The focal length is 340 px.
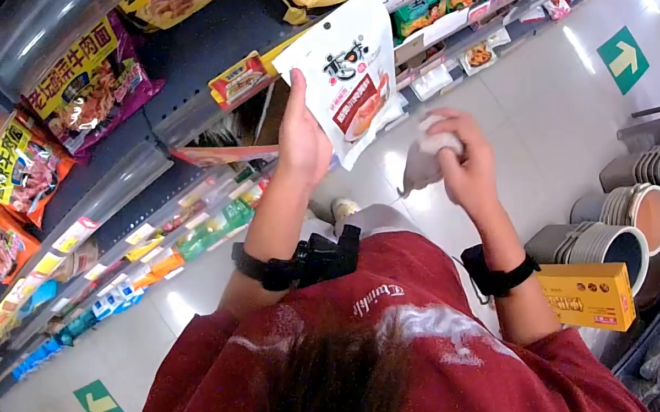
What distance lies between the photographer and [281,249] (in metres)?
0.331

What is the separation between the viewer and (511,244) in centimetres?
34.3

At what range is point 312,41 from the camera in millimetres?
289

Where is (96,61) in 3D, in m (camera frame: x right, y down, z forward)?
(-0.268, -0.146, 0.287)

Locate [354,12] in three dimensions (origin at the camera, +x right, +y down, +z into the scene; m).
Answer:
(0.020, -0.186, 0.289)

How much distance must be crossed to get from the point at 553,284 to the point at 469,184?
82.0 centimetres

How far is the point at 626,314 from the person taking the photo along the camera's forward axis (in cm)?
63.3

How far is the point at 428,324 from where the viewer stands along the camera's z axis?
0.247 metres

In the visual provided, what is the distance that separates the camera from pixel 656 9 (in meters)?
1.107

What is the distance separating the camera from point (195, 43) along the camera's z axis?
0.341m

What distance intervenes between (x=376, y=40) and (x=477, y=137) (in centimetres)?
14.9

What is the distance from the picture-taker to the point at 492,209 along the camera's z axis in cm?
34.4

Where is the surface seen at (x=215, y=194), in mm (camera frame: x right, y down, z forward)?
(-298, -24, 848)

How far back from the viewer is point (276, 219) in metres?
0.315

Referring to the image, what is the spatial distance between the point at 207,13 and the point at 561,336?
0.556 m
